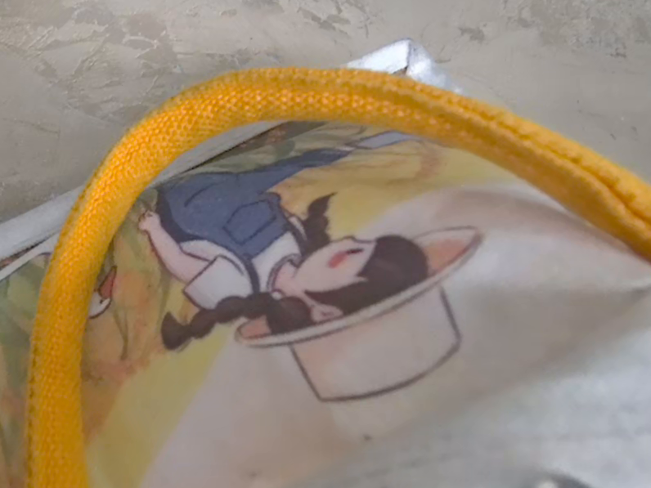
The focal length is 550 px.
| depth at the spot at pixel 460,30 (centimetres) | 53.0 |
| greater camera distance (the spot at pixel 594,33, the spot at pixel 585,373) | spot at pixel 594,33 |
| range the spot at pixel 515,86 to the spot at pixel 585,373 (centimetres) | 47.4 |
